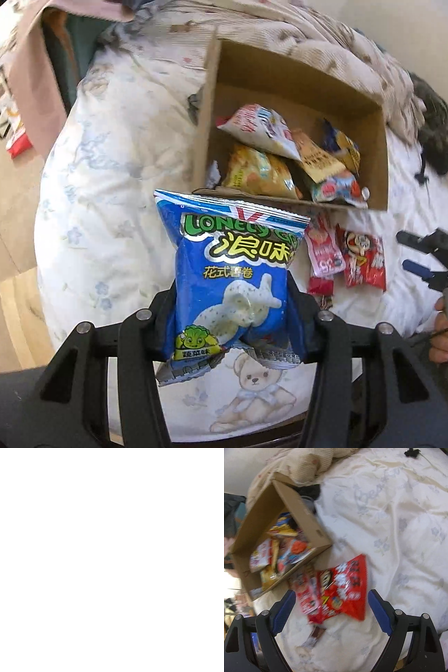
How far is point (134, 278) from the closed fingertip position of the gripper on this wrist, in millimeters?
142

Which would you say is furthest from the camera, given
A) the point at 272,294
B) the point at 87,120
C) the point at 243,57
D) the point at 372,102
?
the point at 87,120

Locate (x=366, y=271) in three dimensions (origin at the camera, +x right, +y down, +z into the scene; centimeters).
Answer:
(21.3, 7.3, 26.1)

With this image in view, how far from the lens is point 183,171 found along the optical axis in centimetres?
28.2

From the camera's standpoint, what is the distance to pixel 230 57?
0.207 m

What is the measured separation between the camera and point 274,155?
269 mm

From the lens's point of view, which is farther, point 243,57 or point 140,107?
point 140,107

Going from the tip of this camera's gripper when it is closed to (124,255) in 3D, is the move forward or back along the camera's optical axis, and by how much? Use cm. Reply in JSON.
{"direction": "forward", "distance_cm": 9.5}

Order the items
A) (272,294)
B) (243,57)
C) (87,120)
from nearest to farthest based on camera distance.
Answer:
(272,294)
(243,57)
(87,120)

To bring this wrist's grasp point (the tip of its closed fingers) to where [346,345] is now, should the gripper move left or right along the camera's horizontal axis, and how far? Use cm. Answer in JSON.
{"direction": "right", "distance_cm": 3.5}

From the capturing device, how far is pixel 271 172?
0.810 ft

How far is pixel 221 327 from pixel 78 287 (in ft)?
0.689

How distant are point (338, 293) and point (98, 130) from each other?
0.451 m

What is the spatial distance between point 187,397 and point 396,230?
469mm

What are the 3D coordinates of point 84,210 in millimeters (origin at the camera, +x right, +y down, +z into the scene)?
(-181, -17, 231)

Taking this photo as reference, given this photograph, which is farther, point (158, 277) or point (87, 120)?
point (87, 120)

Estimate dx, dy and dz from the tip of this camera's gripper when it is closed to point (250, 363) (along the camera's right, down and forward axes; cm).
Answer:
(2.3, 13.1, 7.7)

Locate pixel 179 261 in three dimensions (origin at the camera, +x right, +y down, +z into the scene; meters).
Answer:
(-0.019, 0.016, 0.089)

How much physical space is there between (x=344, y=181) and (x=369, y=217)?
0.126m

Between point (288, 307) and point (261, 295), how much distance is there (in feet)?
0.050

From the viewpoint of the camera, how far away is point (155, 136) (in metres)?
0.299

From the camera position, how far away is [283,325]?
8.5cm

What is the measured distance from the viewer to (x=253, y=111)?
232 mm

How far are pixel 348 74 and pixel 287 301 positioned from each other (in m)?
0.561

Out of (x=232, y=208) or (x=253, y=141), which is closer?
(x=232, y=208)

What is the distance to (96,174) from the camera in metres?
0.249

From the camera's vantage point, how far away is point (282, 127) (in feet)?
0.858
